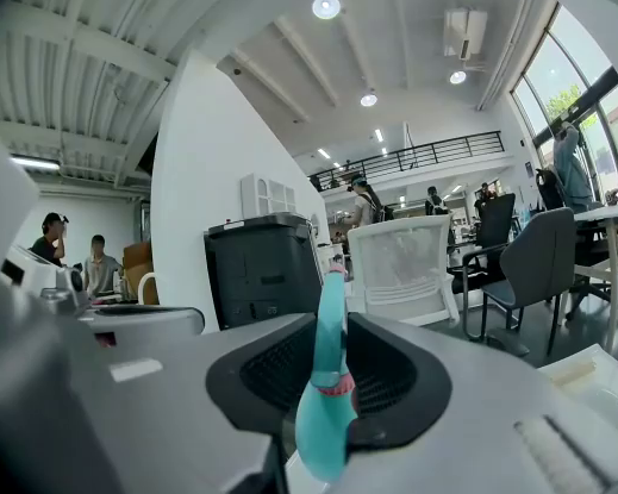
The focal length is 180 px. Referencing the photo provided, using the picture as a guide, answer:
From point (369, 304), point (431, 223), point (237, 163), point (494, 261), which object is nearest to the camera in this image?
point (431, 223)

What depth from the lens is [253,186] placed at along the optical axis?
2.246m

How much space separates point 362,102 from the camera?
397.4cm

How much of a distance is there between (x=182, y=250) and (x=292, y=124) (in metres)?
6.716

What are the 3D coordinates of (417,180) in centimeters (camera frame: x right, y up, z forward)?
(295.5, 179.7, 416.1)

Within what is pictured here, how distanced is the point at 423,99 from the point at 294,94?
404.4cm

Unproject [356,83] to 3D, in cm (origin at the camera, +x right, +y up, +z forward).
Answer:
(132.6, 492.4, 402.6)

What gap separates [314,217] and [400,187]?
268.2 cm

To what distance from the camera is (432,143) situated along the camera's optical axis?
12.821 feet

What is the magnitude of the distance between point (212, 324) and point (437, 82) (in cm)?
697.6

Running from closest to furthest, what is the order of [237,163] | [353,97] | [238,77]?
[237,163], [238,77], [353,97]

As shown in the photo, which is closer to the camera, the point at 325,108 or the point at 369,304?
the point at 369,304

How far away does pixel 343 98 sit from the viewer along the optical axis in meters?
4.615

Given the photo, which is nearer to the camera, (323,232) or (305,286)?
(305,286)

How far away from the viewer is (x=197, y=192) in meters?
0.965

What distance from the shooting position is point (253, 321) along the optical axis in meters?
0.914

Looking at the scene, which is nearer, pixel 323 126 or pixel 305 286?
pixel 305 286

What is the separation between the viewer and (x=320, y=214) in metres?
4.508

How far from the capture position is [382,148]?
503.4cm

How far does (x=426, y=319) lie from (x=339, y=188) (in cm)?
543.0

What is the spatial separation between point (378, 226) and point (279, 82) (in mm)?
6095

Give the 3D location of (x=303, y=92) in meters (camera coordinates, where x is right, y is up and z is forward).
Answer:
(-0.320, 4.853, 4.503)

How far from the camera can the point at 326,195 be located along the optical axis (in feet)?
18.753
